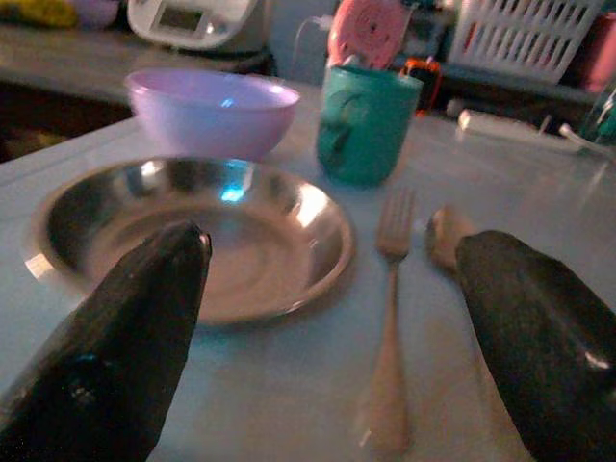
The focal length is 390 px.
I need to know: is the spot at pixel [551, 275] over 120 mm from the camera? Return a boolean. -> False
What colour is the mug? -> The mug is green.
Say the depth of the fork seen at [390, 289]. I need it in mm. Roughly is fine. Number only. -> 210
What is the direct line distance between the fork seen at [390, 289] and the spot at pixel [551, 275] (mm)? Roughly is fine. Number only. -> 143
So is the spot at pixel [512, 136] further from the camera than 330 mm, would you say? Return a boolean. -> True
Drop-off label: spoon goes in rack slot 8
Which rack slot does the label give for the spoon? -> Slot 8
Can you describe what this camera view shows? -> A shallow round metal dish, a bowl, a mug, a fork and a spoon sit on a table, with the dark fingers of a gripper at both sides. Behind them is a blurry, cluttered background that includes a white basket with slots.
